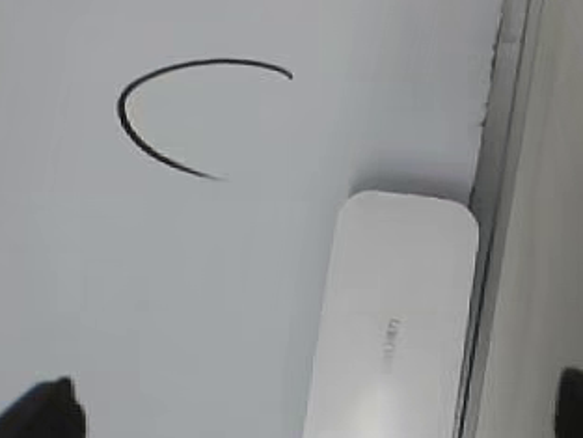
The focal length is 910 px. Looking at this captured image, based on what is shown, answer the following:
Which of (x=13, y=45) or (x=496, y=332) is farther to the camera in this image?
(x=13, y=45)

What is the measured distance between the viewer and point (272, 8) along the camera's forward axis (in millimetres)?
448

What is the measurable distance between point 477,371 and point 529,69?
14.3cm

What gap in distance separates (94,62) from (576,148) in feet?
0.774

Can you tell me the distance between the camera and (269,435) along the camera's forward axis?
415 mm

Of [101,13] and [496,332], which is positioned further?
[101,13]

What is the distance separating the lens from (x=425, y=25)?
1.429 feet

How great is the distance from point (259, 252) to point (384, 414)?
0.312 feet

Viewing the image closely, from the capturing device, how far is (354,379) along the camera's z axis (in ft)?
1.334

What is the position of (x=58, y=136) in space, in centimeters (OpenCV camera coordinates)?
(-11.4, -4.0, 45.3)

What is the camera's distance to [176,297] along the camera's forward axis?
1.418ft

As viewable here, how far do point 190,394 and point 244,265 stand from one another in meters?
0.065

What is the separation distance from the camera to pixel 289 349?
0.420 meters

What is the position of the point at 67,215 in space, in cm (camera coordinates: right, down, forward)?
(-10.8, -0.2, 44.6)

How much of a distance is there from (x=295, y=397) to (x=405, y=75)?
0.160 m

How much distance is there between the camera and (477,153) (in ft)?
1.387

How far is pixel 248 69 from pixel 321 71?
35 millimetres

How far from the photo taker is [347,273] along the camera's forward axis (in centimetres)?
42.0

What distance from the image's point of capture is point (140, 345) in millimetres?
431

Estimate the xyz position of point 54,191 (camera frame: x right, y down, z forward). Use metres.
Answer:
(-0.115, -0.013, 0.449)
